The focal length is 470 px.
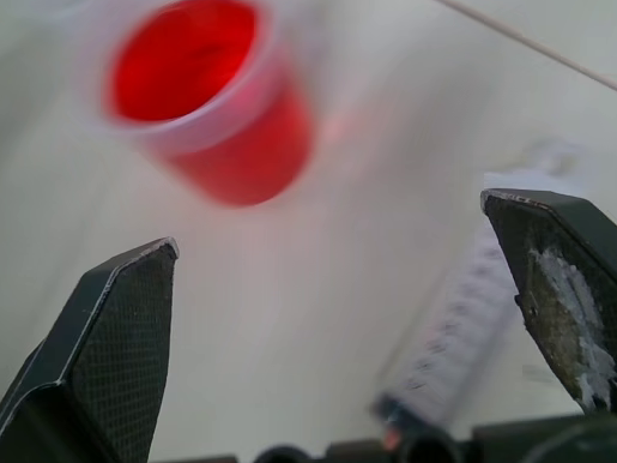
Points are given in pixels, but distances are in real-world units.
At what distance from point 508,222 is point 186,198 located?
187 mm

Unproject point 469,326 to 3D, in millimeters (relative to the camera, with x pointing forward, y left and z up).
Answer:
(203, -67, -40)

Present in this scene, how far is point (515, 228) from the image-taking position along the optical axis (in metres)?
0.090

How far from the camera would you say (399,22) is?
279mm

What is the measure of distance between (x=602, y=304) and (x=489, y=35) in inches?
9.53

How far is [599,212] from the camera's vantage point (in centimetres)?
7.5

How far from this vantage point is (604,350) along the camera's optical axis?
0.068 m

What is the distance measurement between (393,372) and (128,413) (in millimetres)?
150

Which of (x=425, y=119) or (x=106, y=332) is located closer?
(x=106, y=332)

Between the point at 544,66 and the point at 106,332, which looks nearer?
the point at 106,332

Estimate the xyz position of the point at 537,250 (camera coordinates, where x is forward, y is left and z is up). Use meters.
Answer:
(0.083, -0.039, -0.003)

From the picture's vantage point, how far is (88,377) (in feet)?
0.205

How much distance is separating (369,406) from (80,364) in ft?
0.527

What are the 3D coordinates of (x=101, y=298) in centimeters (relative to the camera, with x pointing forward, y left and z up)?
(7.0, 3.1, -1.0)

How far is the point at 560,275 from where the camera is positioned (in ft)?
0.249

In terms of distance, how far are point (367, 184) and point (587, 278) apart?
17.4 cm

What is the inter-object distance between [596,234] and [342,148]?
7.43 inches

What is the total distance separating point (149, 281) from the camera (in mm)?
87

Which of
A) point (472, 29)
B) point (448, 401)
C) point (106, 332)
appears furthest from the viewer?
point (472, 29)

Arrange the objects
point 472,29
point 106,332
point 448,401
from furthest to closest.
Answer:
point 472,29 > point 448,401 > point 106,332

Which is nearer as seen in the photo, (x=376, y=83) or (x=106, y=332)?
(x=106, y=332)

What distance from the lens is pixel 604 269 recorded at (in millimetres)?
66

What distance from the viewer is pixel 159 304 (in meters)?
0.091
